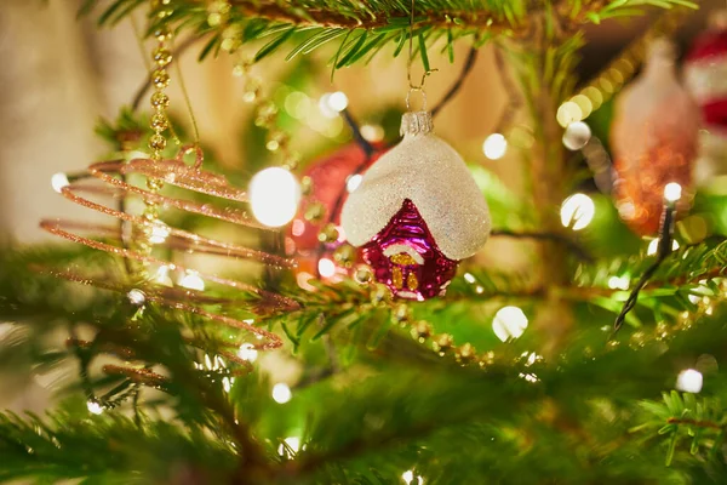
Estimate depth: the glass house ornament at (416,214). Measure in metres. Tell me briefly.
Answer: 0.426m, roughly.
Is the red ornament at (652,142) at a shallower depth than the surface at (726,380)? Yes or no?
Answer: no
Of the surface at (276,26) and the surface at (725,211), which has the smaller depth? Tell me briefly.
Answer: The surface at (276,26) is closer.
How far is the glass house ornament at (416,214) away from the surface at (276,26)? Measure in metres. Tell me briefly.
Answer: I get 0.094m.
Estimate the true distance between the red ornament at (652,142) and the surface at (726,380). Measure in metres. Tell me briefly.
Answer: The distance is about 0.165m.
